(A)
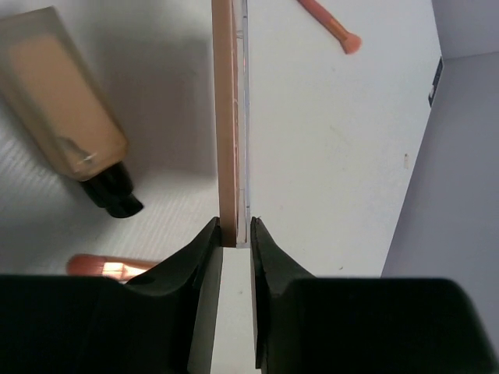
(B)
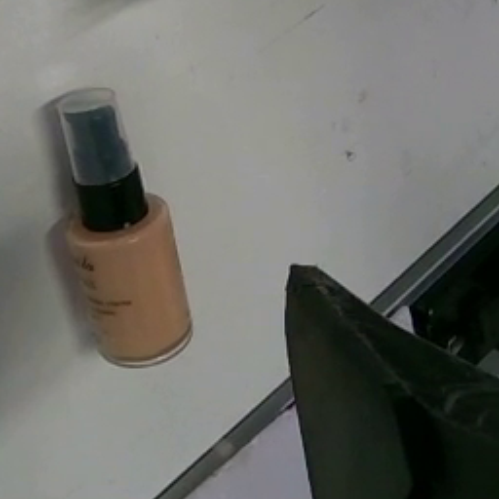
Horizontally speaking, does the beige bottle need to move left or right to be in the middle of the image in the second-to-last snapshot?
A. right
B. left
A
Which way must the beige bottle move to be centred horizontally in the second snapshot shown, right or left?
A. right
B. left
A
